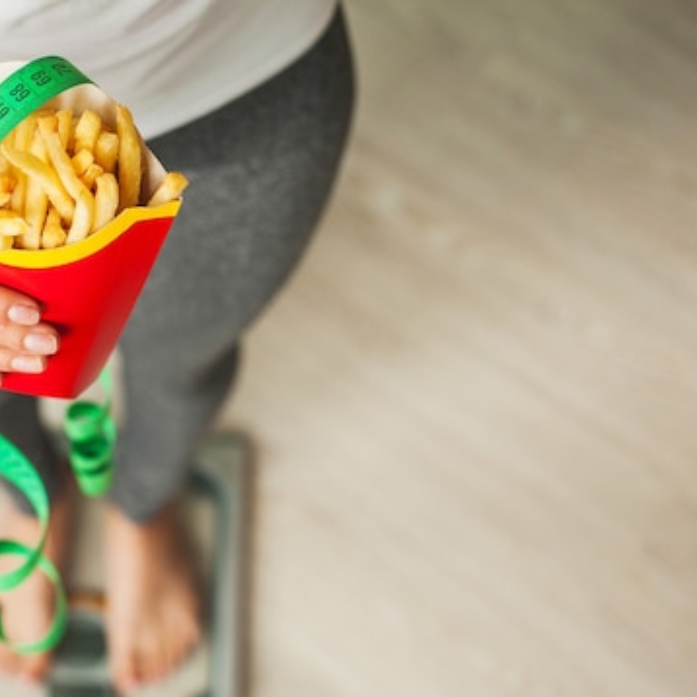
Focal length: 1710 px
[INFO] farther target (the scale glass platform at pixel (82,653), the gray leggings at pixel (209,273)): The scale glass platform
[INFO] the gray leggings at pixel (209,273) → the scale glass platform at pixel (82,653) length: 19.7 in
